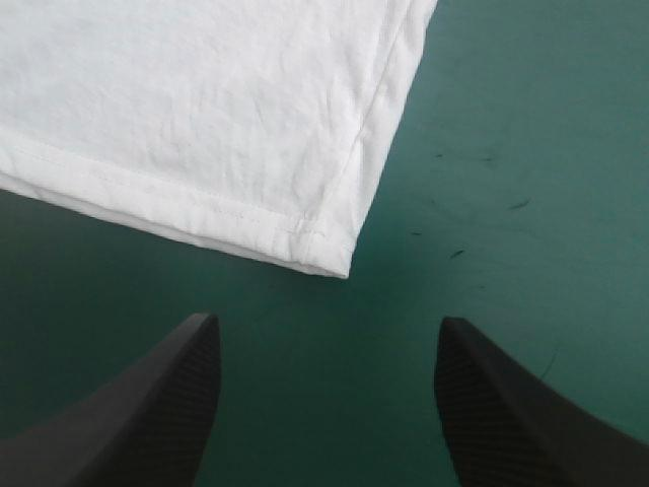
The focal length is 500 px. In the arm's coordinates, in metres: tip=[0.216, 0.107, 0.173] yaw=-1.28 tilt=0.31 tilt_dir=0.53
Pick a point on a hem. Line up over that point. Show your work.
Hem: at (328, 266)
Spot straight below the gripper: (342, 283)
Offset right in the picture ≈ -0.006 m
Offset up in the picture ≈ 0.009 m
Picture right, in the arm's axes = (cos(yaw), sin(yaw)) = (cos(-1.28), sin(-1.28)) = (0.287, -0.958)
Picture up, in the arm's axes = (-sin(yaw), cos(yaw)) = (0.958, 0.287)
Move = offset right × picture right + offset up × picture up = -0.006 × (0.287, -0.958) + 0.009 × (0.958, 0.287) = (0.007, 0.008) m
New position = tip + move = (0.216, 0.107) + (0.007, 0.008) = (0.223, 0.115) m
Distance to move = √(0.007² + 0.008²) = 0.011 m
Lined up to begin with (within 0.02 m)? 0.011 < 0.02, so yes
